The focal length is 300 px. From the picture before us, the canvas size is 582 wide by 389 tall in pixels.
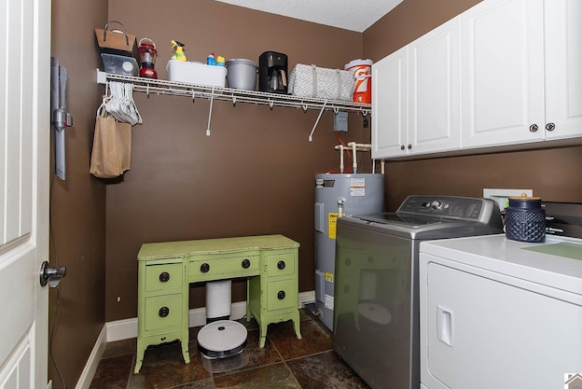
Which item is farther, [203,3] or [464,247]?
[203,3]

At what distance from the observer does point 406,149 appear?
1953 millimetres

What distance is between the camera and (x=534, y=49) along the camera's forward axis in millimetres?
1246

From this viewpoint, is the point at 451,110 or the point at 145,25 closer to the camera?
the point at 451,110

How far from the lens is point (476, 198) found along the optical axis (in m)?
1.66

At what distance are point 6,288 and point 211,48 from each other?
2.24m

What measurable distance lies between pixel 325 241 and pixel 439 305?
1169mm

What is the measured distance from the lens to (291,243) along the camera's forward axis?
7.13ft

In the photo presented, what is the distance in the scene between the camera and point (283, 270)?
6.97 feet

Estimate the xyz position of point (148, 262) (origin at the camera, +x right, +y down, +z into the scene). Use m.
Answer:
(-0.87, 0.42, 1.81)

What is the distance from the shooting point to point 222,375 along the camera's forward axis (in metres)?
1.76

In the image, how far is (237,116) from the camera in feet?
8.06

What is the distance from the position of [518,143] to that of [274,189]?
173 cm

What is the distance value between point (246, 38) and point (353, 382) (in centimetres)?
265

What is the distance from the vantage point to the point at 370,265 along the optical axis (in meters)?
1.60

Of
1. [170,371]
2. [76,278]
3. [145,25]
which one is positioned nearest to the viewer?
[76,278]

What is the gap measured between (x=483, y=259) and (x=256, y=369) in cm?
146

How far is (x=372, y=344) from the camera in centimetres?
156

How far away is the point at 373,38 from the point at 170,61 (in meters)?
1.84

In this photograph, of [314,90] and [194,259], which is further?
[314,90]

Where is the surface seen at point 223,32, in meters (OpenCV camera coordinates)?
(-0.56, -1.33, 2.43)

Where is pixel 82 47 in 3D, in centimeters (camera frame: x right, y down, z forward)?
(-112, -80, 160)

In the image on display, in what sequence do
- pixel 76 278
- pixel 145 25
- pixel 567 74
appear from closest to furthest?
pixel 567 74 < pixel 76 278 < pixel 145 25
